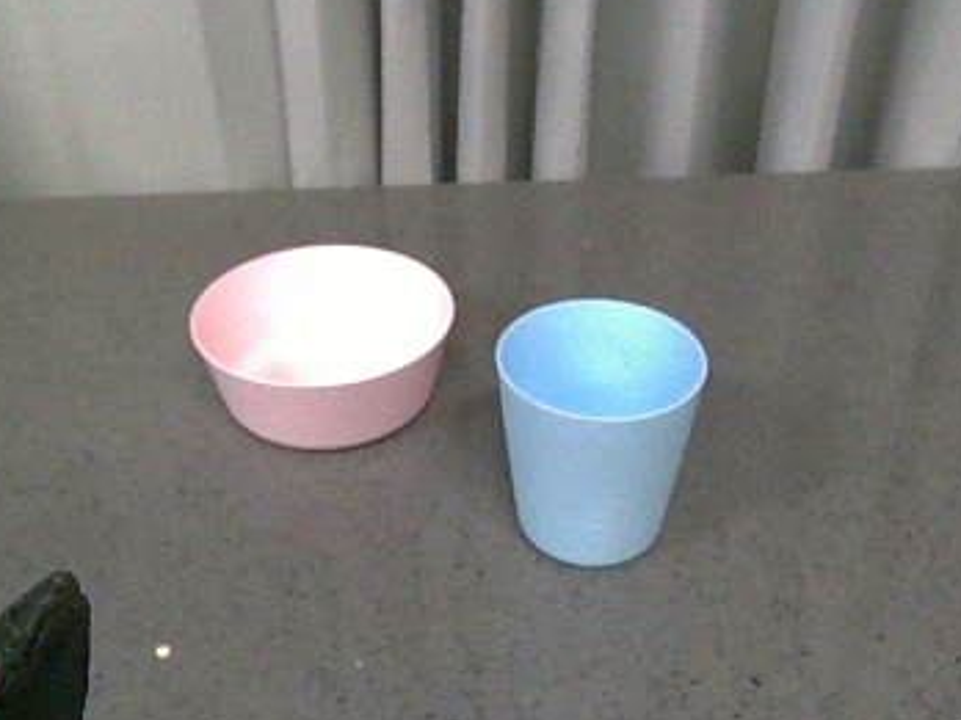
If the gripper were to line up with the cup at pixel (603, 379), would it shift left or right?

Right.

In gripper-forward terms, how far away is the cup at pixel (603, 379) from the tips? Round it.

12 inches.

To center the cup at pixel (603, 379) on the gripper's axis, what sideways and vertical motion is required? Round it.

2 inches right, 6 inches down.

